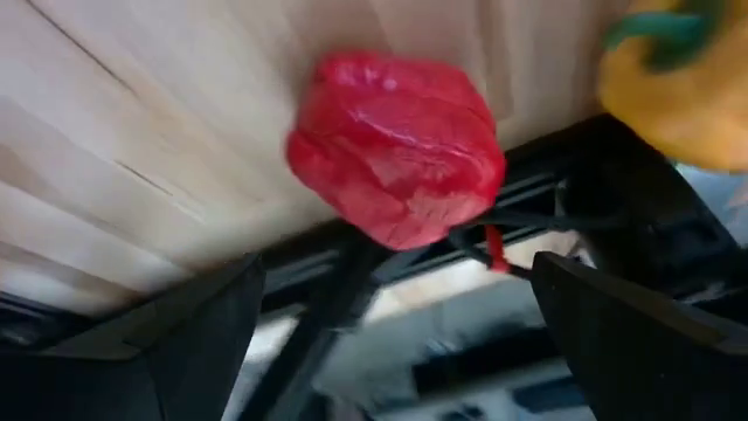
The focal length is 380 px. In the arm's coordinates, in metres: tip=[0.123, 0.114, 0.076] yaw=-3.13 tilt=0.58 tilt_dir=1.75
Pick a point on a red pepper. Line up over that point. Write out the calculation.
Red pepper: at (395, 153)
Where the gripper would land: (388, 159)
Gap right in the image: about 0.003 m
Gap up in the image: about 0.001 m
Image right, in the arm's axes = (cos(yaw), sin(yaw)) = (cos(-3.13), sin(-3.13)) = (-1.000, -0.012)
Image up, in the arm's axes = (-sin(yaw), cos(yaw)) = (0.012, -1.000)
Move = gap right * image right + gap up * image up = 0.003 * (-1.000, -0.012) + 0.001 * (0.012, -1.000) = (-0.003, -0.001) m
Goal = tip + move = (0.123, 0.114) + (-0.003, -0.001) = (0.120, 0.113) m
Length of the move = sqrt((-0.003)^2 + (-0.001)^2) = 0.003 m
Lined up before the move (within 0.02 m)? 0.003 < 0.02, so yes
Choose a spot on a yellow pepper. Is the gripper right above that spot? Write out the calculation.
Yellow pepper: at (673, 69)
Where the gripper would land: (388, 159)
Gap right in the image: about 0.110 m
Gap up in the image: about 0.018 m
Image right, in the arm's axes = (cos(yaw), sin(yaw)) = (cos(-3.13), sin(-3.13)) = (-1.000, -0.012)
Image up, in the arm's axes = (-sin(yaw), cos(yaw)) = (0.012, -1.000)
Move = gap right * image right + gap up * image up = 0.110 * (-1.000, -0.012) + 0.018 * (0.012, -1.000) = (-0.110, -0.019) m
Goal = tip + move = (0.123, 0.114) + (-0.110, -0.019) = (0.013, 0.095) m
Length of the move = sqrt((-0.110)^2 + (-0.019)^2) = 0.112 m
Lined up (within 0.02 m)? 0.112 >= 0.02, so no
